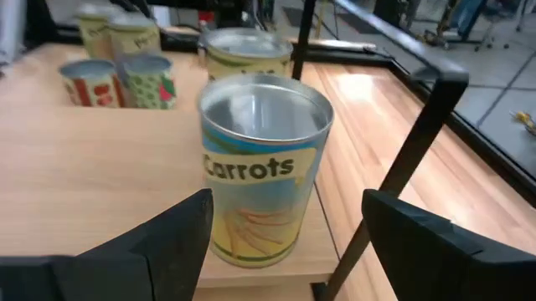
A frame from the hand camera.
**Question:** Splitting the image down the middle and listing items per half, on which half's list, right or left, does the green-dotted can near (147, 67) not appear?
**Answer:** right

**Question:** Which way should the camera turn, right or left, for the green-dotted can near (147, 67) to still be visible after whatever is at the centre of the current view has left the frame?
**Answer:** left

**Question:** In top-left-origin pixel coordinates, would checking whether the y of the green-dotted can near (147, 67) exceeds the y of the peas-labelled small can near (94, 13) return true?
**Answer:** yes

